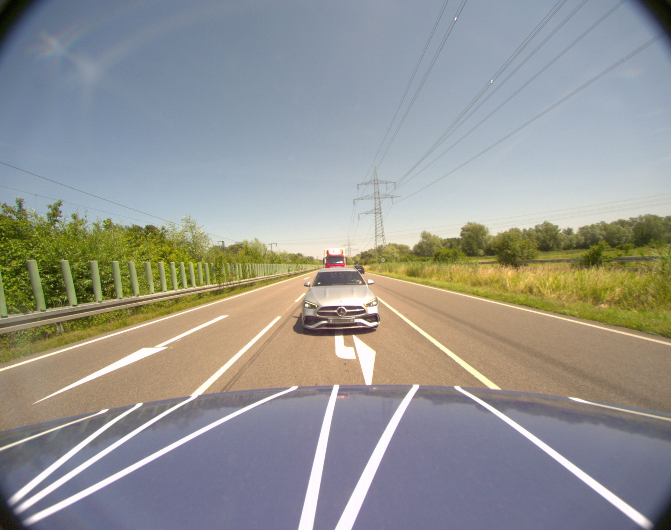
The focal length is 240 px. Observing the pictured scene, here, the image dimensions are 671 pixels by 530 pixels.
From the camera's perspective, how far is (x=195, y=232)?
54.8 feet

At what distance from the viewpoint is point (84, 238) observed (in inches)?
340

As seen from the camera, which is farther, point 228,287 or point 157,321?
point 228,287

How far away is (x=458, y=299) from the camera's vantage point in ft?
33.2

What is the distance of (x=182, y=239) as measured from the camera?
1607cm

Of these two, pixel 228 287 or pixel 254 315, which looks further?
pixel 228 287

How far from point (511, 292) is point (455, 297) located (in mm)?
2733

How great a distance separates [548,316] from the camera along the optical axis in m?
6.62

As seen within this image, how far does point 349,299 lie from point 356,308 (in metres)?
0.43

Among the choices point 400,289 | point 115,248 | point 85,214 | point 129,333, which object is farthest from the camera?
point 400,289

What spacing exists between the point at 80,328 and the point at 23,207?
5038mm

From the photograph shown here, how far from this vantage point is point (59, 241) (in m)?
7.71

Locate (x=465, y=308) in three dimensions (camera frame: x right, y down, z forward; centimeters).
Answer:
(456, 143, 834)

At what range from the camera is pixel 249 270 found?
58.5ft

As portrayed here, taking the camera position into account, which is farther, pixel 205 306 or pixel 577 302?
pixel 205 306

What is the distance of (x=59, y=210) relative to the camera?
868 centimetres

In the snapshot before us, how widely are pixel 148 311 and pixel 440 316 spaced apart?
34.6 feet

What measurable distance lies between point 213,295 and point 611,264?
2327 cm

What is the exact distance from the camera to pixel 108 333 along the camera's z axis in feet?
21.3

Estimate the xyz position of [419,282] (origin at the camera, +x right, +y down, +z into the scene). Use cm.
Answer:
(616, 111, 1763)

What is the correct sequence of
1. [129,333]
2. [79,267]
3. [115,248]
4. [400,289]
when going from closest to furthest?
[129,333] → [79,267] → [115,248] → [400,289]

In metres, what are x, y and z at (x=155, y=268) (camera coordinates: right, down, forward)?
(-8.10, 0.05, 10.56)

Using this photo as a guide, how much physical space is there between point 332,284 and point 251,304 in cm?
433
